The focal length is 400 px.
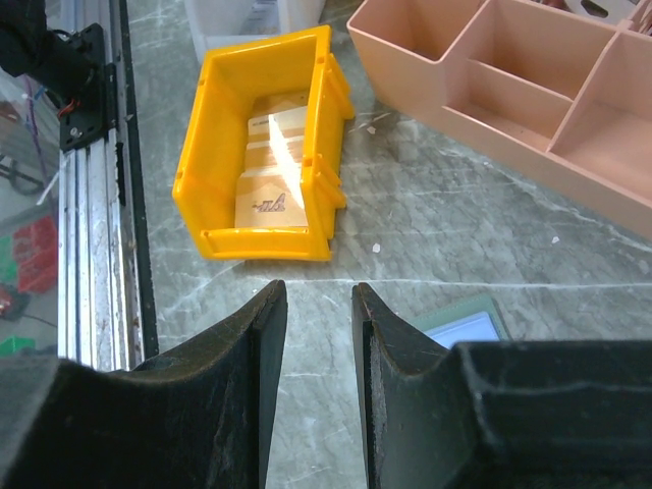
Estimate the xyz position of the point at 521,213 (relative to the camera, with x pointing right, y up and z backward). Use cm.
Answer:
(14.0, 2.1, -29.8)

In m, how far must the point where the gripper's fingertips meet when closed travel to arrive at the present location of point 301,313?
0.190

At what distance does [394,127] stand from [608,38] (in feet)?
0.545

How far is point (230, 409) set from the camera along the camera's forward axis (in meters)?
0.082

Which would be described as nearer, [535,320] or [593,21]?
[593,21]

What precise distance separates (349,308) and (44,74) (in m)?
0.469

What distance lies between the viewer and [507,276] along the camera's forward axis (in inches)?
11.33

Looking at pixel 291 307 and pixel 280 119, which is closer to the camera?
pixel 291 307

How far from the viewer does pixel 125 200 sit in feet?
1.471

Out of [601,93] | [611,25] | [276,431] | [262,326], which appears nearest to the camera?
[262,326]

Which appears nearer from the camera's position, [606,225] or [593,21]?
[593,21]

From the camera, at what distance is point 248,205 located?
0.364 metres

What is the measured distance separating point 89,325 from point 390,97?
1.221ft

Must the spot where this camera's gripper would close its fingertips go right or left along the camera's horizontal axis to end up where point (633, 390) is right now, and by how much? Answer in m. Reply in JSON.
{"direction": "right", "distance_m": 0.027}

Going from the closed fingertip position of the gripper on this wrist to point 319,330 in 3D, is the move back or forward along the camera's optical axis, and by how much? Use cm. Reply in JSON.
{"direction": "forward", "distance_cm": 17.4}

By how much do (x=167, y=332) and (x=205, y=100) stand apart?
21.3cm

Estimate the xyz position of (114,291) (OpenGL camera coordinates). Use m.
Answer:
(-0.226, -0.052, -0.410)

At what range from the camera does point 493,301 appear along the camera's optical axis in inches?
11.27

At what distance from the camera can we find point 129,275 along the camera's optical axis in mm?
413

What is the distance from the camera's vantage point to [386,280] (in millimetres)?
317

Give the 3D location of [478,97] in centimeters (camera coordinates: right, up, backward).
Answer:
(11.1, 11.1, -30.5)

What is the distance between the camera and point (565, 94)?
0.931 feet

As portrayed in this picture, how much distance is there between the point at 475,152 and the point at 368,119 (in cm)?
10.2

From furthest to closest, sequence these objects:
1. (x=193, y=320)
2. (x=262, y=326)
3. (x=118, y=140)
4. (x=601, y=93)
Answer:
(x=118, y=140) > (x=193, y=320) > (x=601, y=93) > (x=262, y=326)

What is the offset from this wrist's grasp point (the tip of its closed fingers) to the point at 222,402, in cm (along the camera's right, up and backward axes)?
(-1.8, -1.4, 7.3)

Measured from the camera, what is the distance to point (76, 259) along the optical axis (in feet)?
1.452

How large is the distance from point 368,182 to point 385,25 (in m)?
0.125
